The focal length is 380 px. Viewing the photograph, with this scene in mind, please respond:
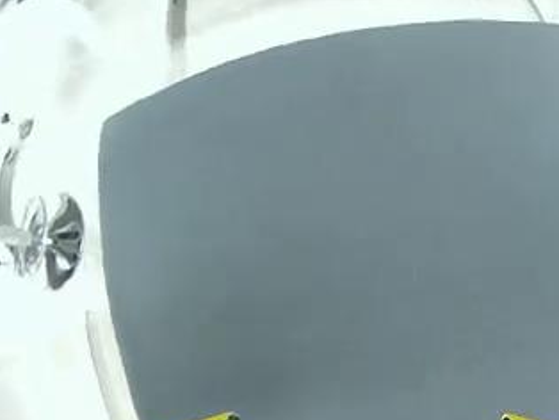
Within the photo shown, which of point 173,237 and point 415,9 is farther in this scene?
point 415,9

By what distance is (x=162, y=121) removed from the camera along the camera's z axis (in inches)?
15.54

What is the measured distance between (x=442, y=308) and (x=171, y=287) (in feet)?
0.83

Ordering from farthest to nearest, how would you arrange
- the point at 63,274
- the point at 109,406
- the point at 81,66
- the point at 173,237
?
the point at 81,66
the point at 63,274
the point at 109,406
the point at 173,237

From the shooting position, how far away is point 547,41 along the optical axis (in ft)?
1.07

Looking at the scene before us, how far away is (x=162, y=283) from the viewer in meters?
0.35

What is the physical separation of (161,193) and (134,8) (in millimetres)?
1529

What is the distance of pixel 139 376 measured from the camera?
340mm

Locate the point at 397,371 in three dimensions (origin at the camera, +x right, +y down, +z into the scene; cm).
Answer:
(9.9, 13.7, 28.9)

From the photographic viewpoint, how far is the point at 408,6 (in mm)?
1216

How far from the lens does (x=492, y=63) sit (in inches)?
13.14

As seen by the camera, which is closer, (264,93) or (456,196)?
(456,196)

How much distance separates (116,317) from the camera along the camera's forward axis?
0.36 metres

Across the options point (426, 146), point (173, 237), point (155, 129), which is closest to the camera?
point (426, 146)

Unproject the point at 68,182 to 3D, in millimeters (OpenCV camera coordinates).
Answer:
(-887, -158, 1399)

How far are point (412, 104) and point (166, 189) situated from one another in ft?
0.83

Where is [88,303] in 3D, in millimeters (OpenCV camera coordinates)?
(-743, 303, 1272)

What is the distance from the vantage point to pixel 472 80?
1.094 feet

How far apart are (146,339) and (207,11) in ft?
4.70

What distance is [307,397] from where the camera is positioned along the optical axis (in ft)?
0.99

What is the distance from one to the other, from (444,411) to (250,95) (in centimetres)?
35.7

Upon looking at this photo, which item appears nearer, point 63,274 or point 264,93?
point 264,93

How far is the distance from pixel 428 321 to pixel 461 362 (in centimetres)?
4.9
